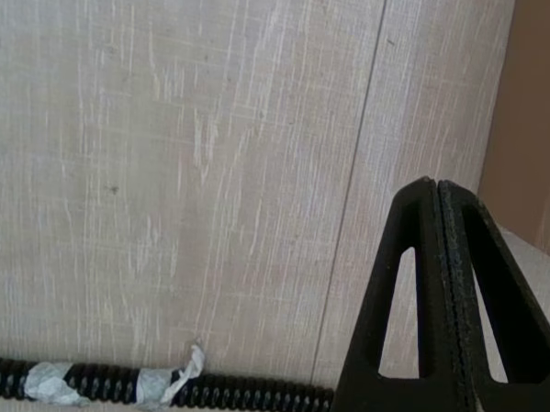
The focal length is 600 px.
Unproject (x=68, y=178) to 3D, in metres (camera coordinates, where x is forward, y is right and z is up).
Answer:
(0.344, -0.108, 0.014)

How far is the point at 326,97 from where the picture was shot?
1.111ft

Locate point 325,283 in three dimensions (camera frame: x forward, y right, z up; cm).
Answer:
(36.6, 3.2, -4.8)

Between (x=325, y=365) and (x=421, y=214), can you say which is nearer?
(x=421, y=214)

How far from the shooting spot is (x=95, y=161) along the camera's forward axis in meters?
0.34

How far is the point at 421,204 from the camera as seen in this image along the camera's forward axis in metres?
0.11

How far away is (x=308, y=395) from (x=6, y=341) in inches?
6.88

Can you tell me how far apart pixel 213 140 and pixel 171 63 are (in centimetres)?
4.6

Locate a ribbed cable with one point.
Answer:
[74, 378]

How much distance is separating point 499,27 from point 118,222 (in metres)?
0.24

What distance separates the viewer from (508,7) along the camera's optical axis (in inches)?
12.97

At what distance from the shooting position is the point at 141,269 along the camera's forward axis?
1.178 feet

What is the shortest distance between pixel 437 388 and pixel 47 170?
0.30m

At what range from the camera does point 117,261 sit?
35.7 centimetres

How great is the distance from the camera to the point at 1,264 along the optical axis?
0.35 metres

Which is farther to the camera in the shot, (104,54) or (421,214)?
(104,54)

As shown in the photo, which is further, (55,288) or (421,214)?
(55,288)

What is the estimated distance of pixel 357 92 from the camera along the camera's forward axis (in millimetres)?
339
